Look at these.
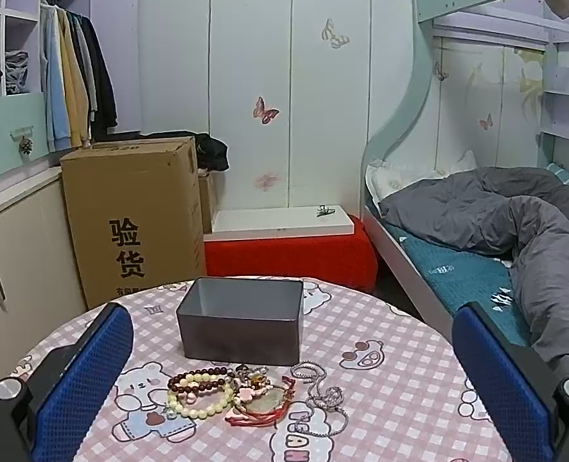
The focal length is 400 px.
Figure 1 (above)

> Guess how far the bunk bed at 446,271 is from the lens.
124.8 cm
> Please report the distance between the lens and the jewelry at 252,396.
39.8 cm
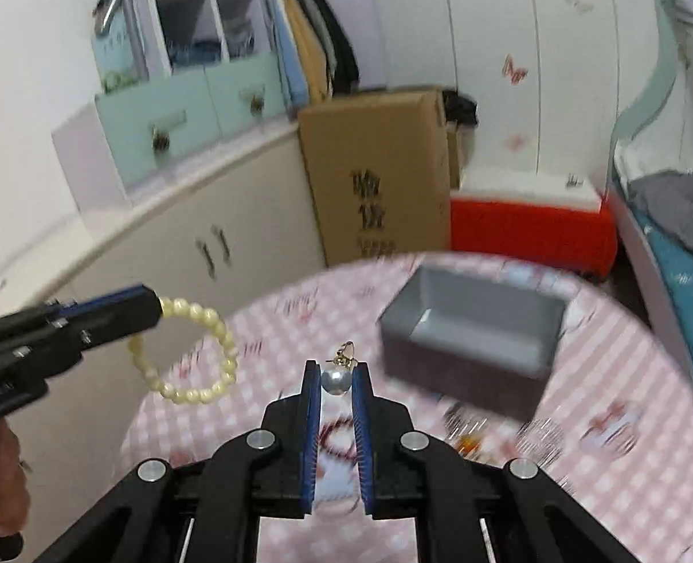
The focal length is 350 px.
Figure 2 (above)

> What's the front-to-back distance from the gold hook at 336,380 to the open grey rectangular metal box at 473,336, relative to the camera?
21.1 cm
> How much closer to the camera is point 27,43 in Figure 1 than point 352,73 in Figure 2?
28.3 cm
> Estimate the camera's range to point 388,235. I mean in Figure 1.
165.4 cm
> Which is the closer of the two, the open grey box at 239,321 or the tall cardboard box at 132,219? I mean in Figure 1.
The open grey box
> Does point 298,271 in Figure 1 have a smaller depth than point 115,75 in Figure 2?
No
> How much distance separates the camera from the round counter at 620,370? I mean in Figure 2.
25.6 cm
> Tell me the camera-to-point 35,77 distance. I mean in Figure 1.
117.8 cm
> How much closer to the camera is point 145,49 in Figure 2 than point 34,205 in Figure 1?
36.5 cm
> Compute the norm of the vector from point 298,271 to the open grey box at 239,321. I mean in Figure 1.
134.4 cm
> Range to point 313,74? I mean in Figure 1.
181.6 cm
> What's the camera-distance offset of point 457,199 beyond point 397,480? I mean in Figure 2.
133.5 cm
